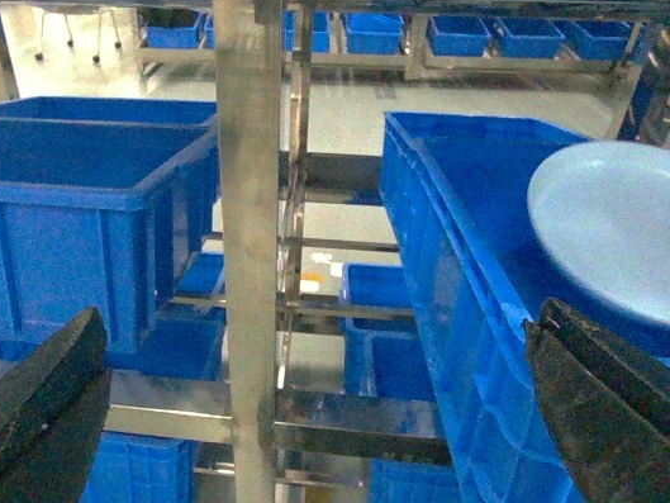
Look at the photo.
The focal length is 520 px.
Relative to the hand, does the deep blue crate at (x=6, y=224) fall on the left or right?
From what I can see, left.
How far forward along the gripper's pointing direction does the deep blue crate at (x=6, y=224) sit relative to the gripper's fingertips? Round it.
It's 32 cm.
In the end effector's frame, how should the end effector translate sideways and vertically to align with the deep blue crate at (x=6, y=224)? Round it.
Move the gripper 25 cm to the left and 18 cm down.
